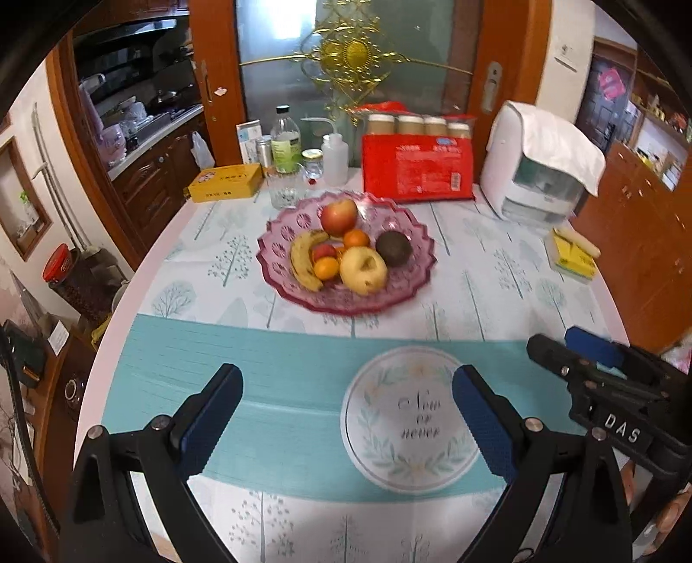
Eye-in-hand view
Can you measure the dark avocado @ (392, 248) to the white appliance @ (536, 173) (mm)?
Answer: 426
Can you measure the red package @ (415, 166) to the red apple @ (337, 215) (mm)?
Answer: 232
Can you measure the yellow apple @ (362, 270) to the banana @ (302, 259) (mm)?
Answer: 94
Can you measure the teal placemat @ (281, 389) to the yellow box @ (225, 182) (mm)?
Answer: 508
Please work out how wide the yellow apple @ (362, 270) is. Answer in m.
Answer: 0.068
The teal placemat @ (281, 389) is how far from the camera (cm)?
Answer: 33.2
